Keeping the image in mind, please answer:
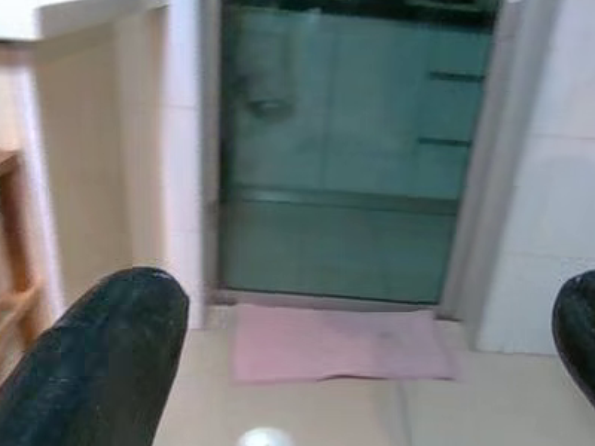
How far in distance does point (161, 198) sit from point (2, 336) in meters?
0.535

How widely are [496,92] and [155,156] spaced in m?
0.722

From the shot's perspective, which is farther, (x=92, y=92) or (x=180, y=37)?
(x=180, y=37)

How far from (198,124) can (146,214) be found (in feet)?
0.695

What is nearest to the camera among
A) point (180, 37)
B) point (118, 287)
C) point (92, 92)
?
point (118, 287)

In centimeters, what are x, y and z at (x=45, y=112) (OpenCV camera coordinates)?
(-28.9, -12.7, 71.2)

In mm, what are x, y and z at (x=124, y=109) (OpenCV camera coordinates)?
(-269, -177, 965)

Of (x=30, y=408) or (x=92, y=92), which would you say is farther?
(x=92, y=92)

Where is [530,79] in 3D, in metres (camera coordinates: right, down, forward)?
(0.463, -0.285, 1.193)

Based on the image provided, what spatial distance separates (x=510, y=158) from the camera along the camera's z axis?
1264mm

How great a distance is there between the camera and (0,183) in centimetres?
70.9

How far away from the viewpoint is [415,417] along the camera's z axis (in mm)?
1202

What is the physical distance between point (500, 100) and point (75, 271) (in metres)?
0.925

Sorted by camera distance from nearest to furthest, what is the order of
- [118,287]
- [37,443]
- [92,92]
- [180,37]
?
1. [37,443]
2. [118,287]
3. [92,92]
4. [180,37]

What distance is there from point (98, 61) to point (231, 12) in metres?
0.470

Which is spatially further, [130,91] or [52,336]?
[130,91]

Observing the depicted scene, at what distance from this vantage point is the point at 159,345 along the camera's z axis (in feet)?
0.277

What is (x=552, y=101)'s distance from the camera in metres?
1.154

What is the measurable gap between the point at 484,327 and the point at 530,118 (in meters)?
0.492

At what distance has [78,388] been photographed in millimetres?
63

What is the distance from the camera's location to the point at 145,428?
77 millimetres

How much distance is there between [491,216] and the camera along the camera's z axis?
1.340 metres

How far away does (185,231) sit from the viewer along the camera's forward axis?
1305 mm
